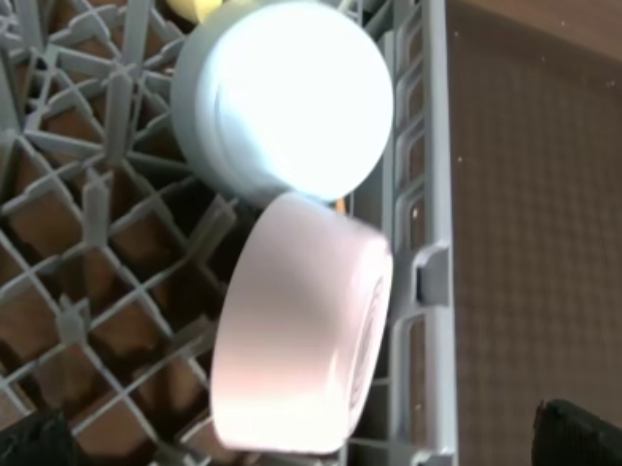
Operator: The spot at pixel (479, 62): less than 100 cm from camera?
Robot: yep
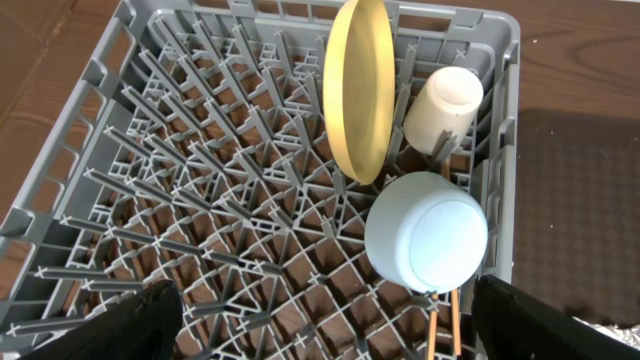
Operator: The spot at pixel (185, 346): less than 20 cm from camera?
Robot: nope
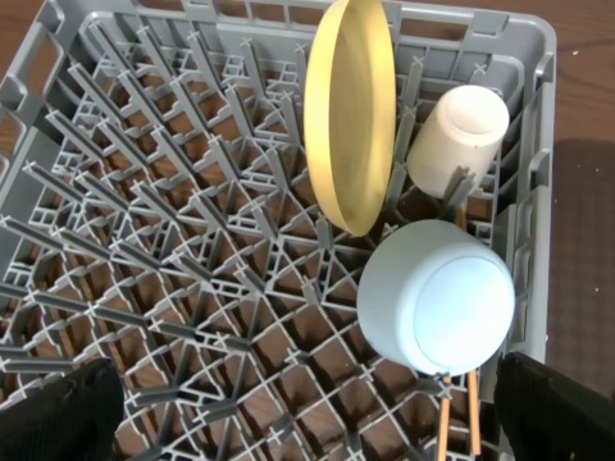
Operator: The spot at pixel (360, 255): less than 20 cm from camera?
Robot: nope
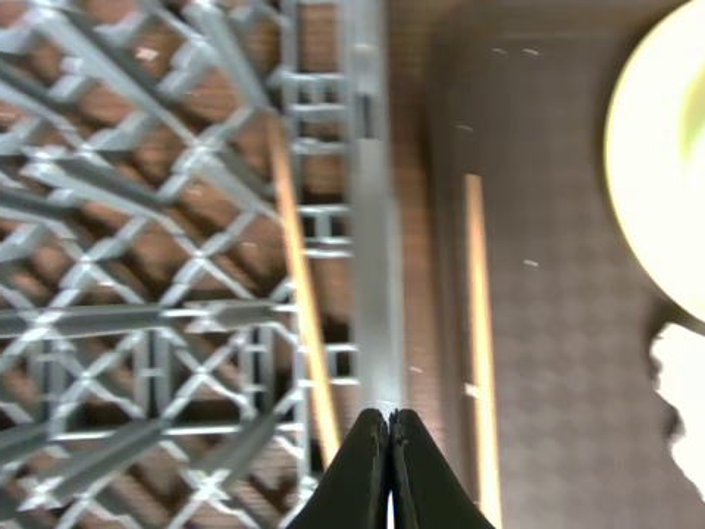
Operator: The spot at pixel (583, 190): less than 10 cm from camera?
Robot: nope
